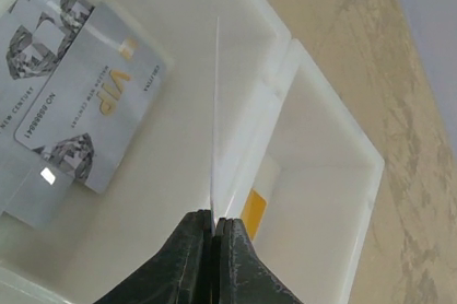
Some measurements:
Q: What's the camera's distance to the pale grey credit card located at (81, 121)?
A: From where the picture was taken, the pale grey credit card located at (81, 121) is about 23.4 centimeters away.
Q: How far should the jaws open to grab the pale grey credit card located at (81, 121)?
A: Width-wise, the pale grey credit card located at (81, 121) comes in at 5.1 centimeters.
